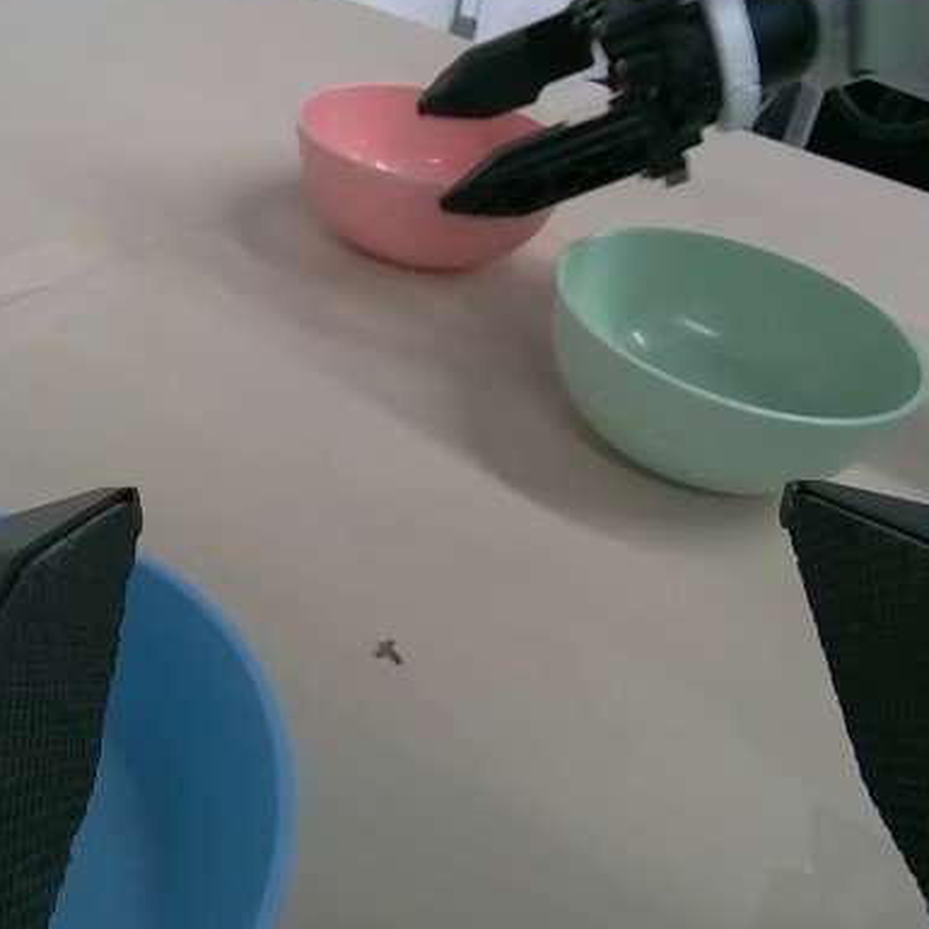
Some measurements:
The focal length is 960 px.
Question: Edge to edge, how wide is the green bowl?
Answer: 11.0cm.

